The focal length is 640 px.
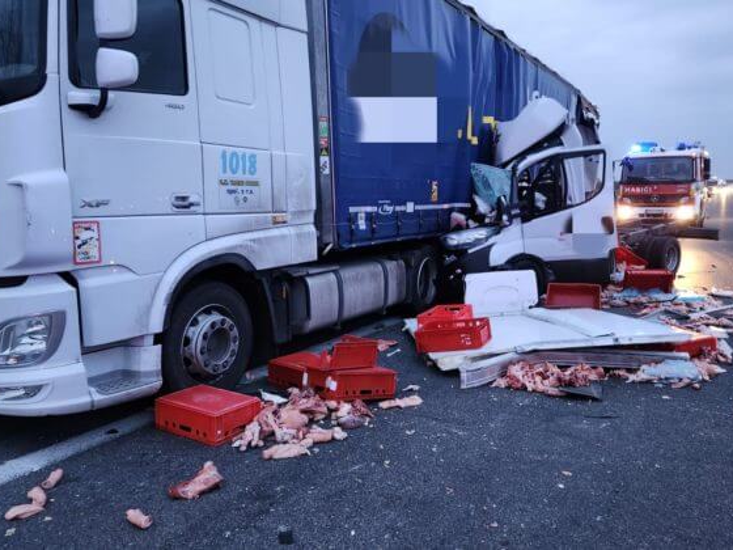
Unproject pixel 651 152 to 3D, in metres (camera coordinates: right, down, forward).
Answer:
(7.82, -3.36, 17.34)

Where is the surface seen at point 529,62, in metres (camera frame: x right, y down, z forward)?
(2.70, -3.52, 10.51)

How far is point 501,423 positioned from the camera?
13.6 ft

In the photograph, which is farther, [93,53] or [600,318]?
[600,318]

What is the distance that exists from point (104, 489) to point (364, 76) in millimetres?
4326

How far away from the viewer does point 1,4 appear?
358 cm

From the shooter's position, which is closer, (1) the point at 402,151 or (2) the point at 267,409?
(2) the point at 267,409

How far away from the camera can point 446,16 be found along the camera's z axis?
7568 millimetres

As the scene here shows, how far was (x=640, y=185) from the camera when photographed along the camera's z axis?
1676 centimetres

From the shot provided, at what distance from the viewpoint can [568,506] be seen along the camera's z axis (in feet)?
10.0

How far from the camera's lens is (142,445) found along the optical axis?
385cm

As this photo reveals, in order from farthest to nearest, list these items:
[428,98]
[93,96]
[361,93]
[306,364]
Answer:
[428,98], [361,93], [306,364], [93,96]

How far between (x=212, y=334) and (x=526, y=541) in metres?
2.61

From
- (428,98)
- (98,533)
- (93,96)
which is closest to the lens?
(98,533)

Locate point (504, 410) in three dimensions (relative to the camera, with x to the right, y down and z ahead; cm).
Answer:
(96, 94, 440)

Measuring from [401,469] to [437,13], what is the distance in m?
5.67

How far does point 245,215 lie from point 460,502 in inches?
103

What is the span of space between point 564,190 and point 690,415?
4.27 metres

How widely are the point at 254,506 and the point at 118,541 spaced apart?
24.3 inches

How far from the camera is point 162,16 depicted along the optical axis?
161 inches

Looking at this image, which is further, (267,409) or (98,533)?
(267,409)

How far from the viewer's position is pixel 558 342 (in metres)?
5.26

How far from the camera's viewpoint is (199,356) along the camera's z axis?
4.39 metres
